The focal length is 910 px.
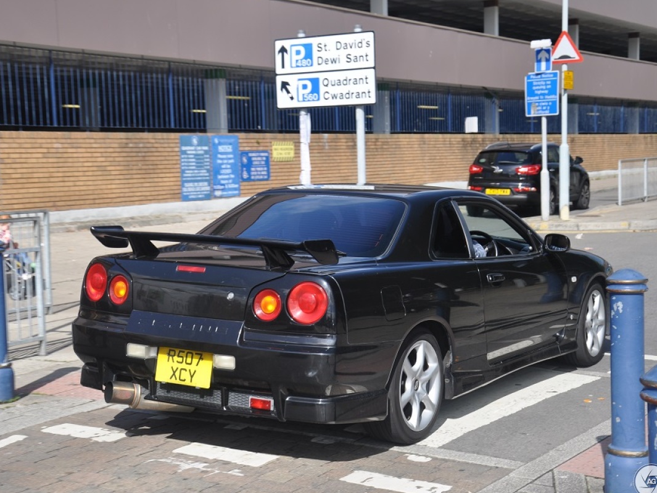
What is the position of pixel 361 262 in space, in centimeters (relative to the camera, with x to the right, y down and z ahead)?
(19, 9, 522)

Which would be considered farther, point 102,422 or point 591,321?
point 591,321

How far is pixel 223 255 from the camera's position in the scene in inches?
213

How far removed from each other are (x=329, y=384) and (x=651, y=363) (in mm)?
3723

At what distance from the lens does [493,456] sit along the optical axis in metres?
5.17

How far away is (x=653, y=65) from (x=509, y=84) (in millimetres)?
13701

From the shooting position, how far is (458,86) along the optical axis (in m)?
31.3

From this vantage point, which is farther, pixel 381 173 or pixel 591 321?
pixel 381 173

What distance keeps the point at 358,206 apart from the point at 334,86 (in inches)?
218

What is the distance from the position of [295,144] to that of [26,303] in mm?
16758

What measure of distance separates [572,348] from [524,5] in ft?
99.0

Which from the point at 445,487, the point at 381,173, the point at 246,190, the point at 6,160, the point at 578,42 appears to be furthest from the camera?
the point at 578,42

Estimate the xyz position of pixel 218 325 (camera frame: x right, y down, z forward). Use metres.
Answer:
(-0.61, 0.43, 5.00)

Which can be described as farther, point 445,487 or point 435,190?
point 435,190

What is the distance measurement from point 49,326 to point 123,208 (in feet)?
33.8

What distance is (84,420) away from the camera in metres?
6.03

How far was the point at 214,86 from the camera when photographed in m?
22.5

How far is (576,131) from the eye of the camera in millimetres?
39644

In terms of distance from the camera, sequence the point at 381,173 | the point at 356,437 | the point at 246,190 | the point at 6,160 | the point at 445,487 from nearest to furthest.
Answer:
the point at 445,487
the point at 356,437
the point at 6,160
the point at 246,190
the point at 381,173

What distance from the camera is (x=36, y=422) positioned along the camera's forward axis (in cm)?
600

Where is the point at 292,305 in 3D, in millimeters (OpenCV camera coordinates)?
(-190, 311, 4842)

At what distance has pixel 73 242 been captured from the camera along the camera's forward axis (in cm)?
1698

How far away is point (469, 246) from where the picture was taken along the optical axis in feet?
20.1
